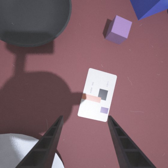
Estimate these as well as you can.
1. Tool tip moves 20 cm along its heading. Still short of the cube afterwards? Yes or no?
No
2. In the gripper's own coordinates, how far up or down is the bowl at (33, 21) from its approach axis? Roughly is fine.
Up 12 cm
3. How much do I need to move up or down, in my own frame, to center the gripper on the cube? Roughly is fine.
Up 10 cm
